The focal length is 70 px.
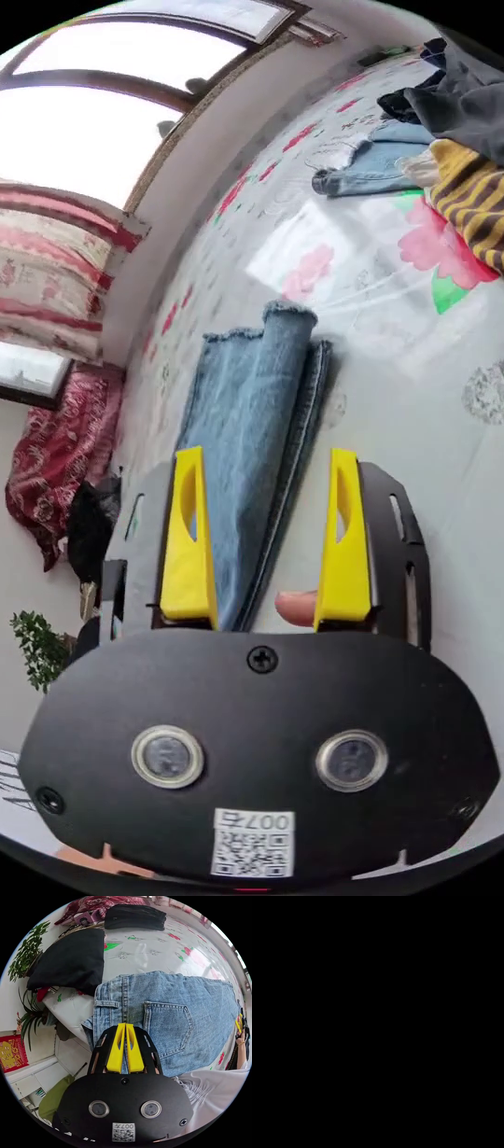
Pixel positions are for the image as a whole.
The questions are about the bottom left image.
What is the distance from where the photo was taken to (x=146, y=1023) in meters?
0.156

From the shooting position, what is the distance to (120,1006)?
165 mm

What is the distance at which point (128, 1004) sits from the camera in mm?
160

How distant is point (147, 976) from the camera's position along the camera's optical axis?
5.96 inches

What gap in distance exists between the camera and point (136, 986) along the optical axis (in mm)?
156

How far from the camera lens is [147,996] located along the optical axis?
14.9 cm

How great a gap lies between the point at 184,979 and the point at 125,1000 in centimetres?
20.2

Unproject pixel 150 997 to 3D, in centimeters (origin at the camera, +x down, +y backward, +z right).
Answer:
(-5.7, -14.7, 5.1)

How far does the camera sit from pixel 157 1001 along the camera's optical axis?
14.7 cm

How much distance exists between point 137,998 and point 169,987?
0.086 meters

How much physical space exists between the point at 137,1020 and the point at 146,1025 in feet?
0.070

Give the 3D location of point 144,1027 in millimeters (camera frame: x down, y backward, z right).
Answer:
(8, -158, 39)

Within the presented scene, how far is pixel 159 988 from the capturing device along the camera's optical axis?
0.145 m

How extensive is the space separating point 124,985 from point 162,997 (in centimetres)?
8.9
